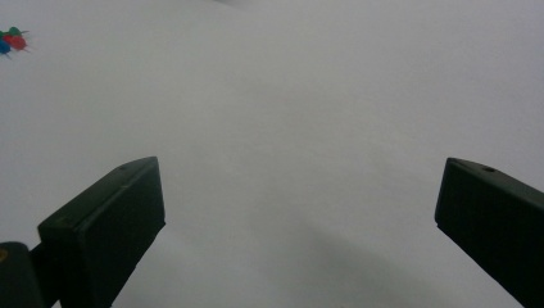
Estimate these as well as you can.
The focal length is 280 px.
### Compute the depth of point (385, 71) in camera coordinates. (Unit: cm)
Point (385, 71) sits about 19.5 cm away.

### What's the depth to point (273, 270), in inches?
Approximately 5.3 in.

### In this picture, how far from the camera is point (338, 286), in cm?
Its depth is about 13.1 cm.

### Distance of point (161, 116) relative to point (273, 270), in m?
Somewhere around 0.118 m.

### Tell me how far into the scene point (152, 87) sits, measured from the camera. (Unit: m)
About 0.192 m from the camera.

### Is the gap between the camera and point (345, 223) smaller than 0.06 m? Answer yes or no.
No

